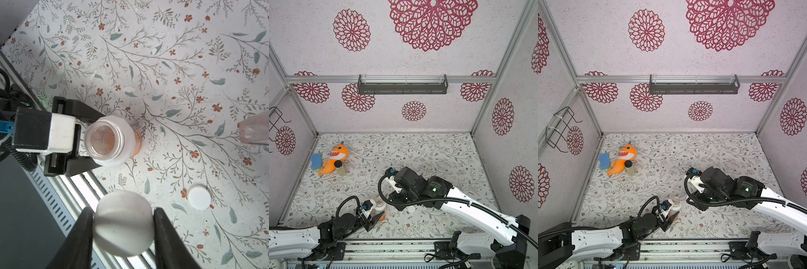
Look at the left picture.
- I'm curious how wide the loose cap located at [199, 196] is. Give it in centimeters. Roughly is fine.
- 4 centimeters
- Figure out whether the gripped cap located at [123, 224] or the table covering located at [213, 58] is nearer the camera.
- the gripped cap
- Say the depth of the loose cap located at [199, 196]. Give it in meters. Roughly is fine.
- 0.27 meters
